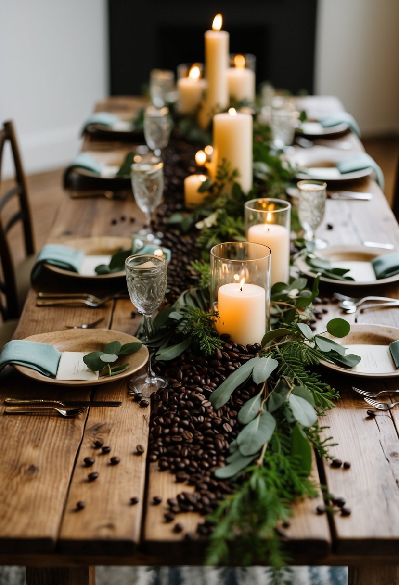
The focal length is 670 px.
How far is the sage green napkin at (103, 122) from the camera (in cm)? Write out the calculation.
Opposite edges: (82, 126), (118, 118)
Actual span ≈ 15.5 cm
Span in the image = √((118 - 82)² + (126 - 118)²) = 37 px
Depth = focal length × actual span / span in the image = 670 × 15.5 / 37 = 280.7 cm
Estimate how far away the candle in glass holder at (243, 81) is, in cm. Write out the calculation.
Opposite edges: (241, 54), (241, 101)
Actual span ≈ 19.9 cm
Span in the image = 101 - 54 = 47 px
Depth = focal length × actual span / span in the image = 670 × 19.9 / 47 = 283.7 cm
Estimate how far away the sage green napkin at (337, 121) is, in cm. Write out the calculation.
Opposite edges: (318, 120), (360, 132)
Actual span ≈ 17.7 cm
Span in the image = √((360 - 318)² + (132 - 120)²) = 44 px
Depth = focal length × actual span / span in the image = 670 × 17.7 / 44 = 269.5 cm
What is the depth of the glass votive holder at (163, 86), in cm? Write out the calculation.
Opposite edges: (161, 69), (160, 108)
Actual span ≈ 17.1 cm
Span in the image = √((161 - 160)² + (108 - 69)²) = 39 px
Depth = focal length × actual span / span in the image = 670 × 17.1 / 39 = 293.8 cm
